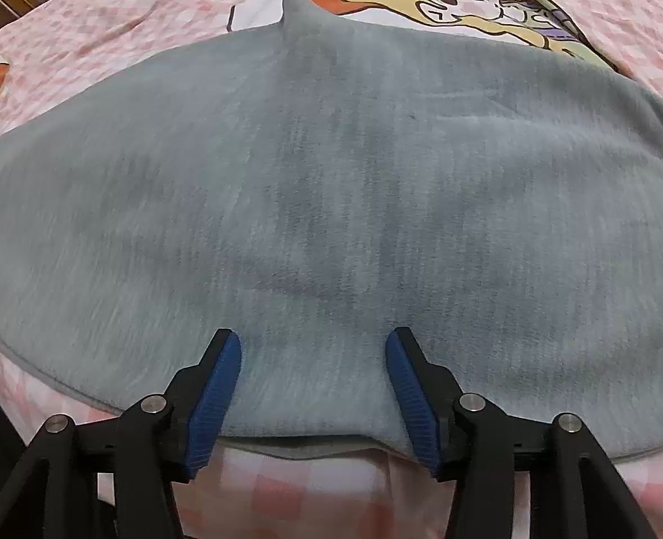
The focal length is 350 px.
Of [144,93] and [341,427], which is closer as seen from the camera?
[341,427]

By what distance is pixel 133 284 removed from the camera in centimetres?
12.7

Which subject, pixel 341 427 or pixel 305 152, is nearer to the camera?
pixel 341 427

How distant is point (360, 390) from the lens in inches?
4.06

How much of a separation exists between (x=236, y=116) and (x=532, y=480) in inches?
6.65

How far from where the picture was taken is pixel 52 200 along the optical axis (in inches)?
5.76

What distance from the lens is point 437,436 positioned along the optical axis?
0.071 meters

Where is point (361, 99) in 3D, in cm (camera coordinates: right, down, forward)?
(1.2, -6.6, 12.4)

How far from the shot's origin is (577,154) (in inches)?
4.57

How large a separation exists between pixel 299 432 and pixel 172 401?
42 millimetres

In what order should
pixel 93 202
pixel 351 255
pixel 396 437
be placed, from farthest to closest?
pixel 93 202
pixel 351 255
pixel 396 437

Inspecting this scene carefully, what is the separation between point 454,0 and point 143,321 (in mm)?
284

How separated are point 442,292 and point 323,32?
126 mm

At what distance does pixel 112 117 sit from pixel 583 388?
0.250 m

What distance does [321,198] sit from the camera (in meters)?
0.119

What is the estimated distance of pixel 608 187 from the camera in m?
0.110

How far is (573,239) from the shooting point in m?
0.104

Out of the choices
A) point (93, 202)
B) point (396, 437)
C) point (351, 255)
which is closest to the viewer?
point (396, 437)

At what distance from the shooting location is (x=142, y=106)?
15.0 cm

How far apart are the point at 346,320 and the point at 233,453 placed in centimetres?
5.9

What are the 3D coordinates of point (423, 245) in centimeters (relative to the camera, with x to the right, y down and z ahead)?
(3.0, -0.8, 11.0)

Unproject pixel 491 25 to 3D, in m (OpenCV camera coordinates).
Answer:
(0.107, -0.157, 0.167)

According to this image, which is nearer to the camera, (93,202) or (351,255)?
(351,255)
